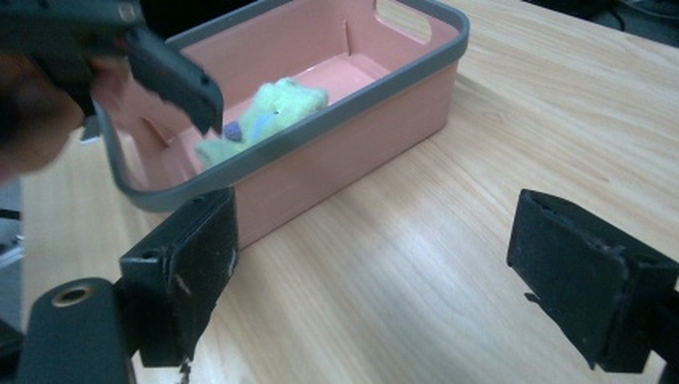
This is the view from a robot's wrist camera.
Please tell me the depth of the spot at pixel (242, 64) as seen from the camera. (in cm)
around 35.8 centimeters
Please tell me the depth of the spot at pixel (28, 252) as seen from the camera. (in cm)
around 29.8 centimeters
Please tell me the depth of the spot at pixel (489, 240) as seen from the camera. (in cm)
around 23.9 centimeters
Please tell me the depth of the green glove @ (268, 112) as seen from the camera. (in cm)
around 28.4 centimeters
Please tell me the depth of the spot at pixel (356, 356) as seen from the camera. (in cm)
around 20.7 centimeters
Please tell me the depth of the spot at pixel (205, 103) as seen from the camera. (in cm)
around 12.8 centimeters
